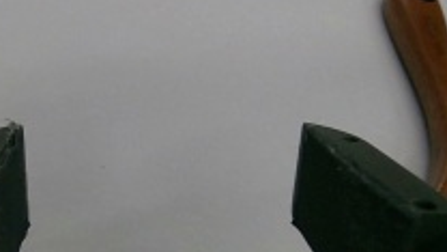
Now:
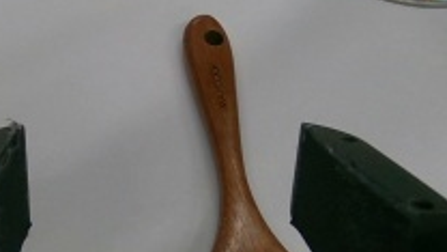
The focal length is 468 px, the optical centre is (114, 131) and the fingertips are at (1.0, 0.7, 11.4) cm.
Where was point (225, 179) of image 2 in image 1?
[446, 117]
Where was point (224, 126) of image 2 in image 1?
[443, 68]
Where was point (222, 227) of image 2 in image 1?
[445, 158]
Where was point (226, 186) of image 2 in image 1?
out of view
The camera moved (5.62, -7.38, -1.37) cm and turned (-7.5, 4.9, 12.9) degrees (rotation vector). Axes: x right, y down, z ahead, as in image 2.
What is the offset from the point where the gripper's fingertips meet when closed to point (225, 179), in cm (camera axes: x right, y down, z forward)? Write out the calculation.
Same point in image 1: (446, 117)
Lens distortion: small
Without the rotation = (446, 117) rotated by (7.5, -4.9, -12.9) degrees = (378, -10)
Parallax in y = -10 - 179 = -189 px
Pixels from centre = -10 - 131 = -141 px
Depth = (focal length · move down - pixels from centre · move ahead) / parallax = (468 · (-7.38) - (-141) · (-1.37)) / (-189) = (-3453.84 - 193.17) / (-189) = -3647.01 / (-189) = 19.3 cm
Right of the camera = (x - centre x) · depth / focal length = (225 - 114) · 19.3 / 468 = 4.6 cm
Down from the camera = (y - centre y) · depth / focal length = (179 - 131) · 19.3 / 468 = 2.0 cm
Offset = (right, down, depth) - fingertips = (4.6, 2.0, 19.3) - (1.0, 0.7, 11.4) = (3.6, 1.3, 7.9) cm
If I closed now, would that point be between the fingertips? no
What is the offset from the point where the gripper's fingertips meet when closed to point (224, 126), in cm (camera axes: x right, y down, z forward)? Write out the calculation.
Same point in image 1: (443, 68)
Lens distortion: small
Without the rotation = (443, 68) rotated by (7.5, -4.9, -12.9) degrees = (369, -57)
Parallax in y = -57 - 126 = -183 px
Pixels from centre = -57 - 131 = -188 px
Depth = (focal length · move down - pixels from centre · move ahead) / parallax = (468 · (-7.38) - (-188) · (-1.37)) / (-183) = (-3453.84 - 257.56) / (-183) = -3711.4 / (-183) = 20.3 cm
Right of the camera = (x - centre x) · depth / focal length = (224 - 114) · 20.3 / 468 = 4.8 cm
Down from the camera = (y - centre y) · depth / focal length = (126 - 131) · 20.3 / 468 = -0.2 cm
Offset = (right, down, depth) - fingertips = (4.8, -0.2, 20.3) - (1.0, 0.7, 11.4) = (3.8, -0.9, 8.9) cm
If I closed now, would that point be between the fingertips? no
